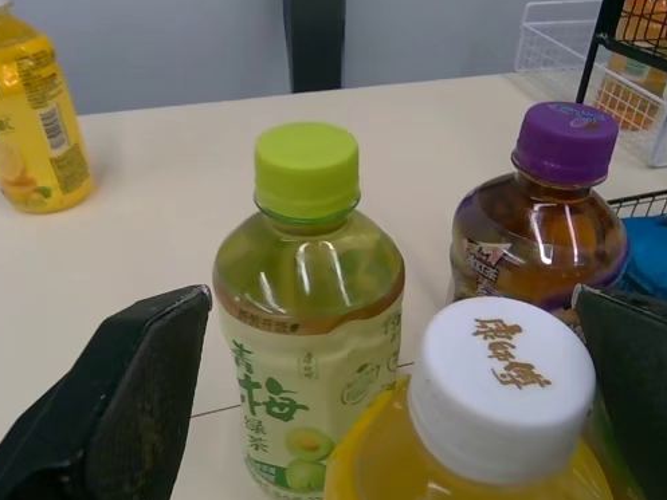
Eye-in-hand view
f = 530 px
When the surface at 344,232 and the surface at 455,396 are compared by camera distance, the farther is the surface at 344,232.
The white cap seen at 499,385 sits 8.0 centimetres from the camera.
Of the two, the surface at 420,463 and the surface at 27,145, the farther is the surface at 27,145.
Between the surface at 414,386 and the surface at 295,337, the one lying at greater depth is the surface at 295,337.
